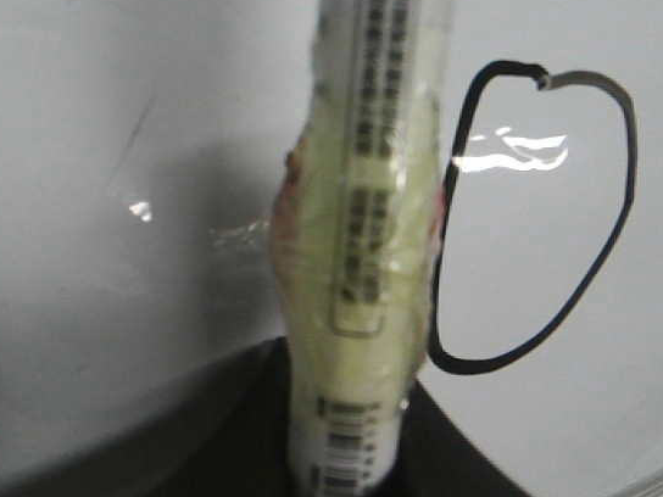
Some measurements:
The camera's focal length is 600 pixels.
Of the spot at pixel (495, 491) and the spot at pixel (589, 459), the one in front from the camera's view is the spot at pixel (495, 491).
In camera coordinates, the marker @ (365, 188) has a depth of 0.061 meters.
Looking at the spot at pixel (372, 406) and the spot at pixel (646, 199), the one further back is the spot at pixel (646, 199).
